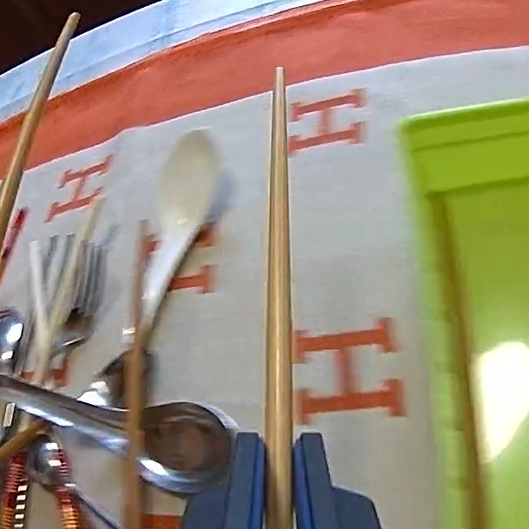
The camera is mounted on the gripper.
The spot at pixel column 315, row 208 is 0.0 cm above the work surface.
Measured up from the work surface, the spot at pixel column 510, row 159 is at 1.6 cm.
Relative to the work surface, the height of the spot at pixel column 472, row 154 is 2.3 cm.
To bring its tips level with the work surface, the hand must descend 8.6 cm.
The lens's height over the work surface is 21.1 cm.
